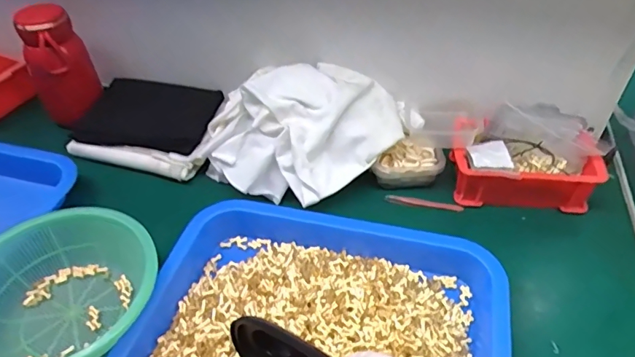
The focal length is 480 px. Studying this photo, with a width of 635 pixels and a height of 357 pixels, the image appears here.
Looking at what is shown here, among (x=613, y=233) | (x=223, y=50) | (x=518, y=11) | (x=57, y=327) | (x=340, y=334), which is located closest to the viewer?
(x=340, y=334)

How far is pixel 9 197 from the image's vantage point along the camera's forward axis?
591mm

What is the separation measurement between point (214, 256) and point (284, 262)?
0.075 meters

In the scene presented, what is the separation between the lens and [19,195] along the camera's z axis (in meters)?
0.584

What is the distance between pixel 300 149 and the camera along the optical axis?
0.510 metres

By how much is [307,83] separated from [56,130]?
327 millimetres

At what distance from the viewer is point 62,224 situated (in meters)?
0.456

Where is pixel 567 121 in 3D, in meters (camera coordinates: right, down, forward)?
(0.270, -0.062, 0.508)

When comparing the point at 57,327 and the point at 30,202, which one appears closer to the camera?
the point at 57,327

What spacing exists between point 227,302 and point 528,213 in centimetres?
32.8

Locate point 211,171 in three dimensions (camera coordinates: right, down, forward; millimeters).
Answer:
(-126, -8, 576)

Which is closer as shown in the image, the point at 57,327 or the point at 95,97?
the point at 57,327

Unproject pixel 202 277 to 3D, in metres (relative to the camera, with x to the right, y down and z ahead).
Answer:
(-0.108, 0.094, 0.453)

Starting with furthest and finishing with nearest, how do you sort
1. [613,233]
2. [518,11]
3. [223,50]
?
[223,50], [518,11], [613,233]

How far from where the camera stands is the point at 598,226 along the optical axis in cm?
50.6

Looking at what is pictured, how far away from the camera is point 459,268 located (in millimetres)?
448

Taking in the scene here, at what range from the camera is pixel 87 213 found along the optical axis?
17.92 inches

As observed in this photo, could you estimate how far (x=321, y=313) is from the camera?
374 millimetres

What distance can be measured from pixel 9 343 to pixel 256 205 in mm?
240

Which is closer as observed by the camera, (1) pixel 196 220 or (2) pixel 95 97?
(1) pixel 196 220

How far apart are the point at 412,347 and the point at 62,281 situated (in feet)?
1.081

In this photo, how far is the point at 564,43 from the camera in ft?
1.862

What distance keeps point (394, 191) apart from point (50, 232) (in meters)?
0.350
